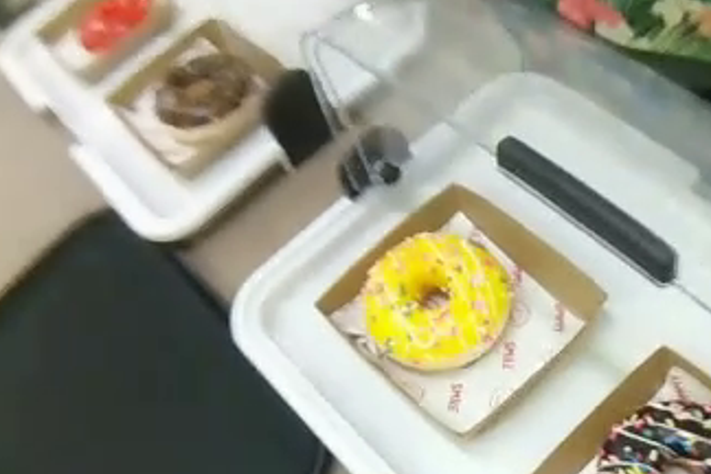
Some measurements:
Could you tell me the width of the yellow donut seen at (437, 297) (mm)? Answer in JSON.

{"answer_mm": 92}

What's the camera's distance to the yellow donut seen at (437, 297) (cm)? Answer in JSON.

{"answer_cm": 50.9}

